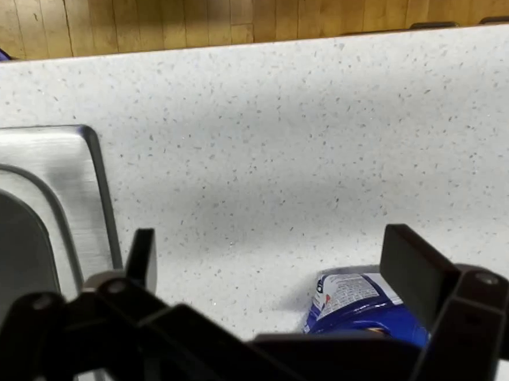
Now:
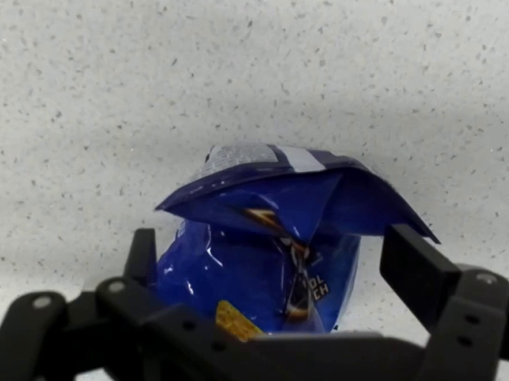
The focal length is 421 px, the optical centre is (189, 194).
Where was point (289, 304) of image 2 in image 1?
hidden
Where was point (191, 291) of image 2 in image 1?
hidden
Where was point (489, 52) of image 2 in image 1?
[491, 188]
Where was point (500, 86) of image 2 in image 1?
[502, 206]
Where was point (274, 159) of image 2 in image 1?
[376, 293]
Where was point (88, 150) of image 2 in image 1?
[238, 289]
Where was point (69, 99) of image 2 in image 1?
[226, 261]
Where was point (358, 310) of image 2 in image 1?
hidden
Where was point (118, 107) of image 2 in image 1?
[257, 260]
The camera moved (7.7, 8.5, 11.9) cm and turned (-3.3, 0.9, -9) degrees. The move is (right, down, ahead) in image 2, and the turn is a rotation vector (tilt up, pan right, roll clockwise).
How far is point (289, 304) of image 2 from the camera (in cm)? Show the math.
Same point in image 1: hidden, so can't triangulate
Depth by eye ≈ 18.8 cm
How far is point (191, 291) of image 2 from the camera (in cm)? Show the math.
Same point in image 1: hidden, so can't triangulate
Depth by eye ≈ 20.9 cm
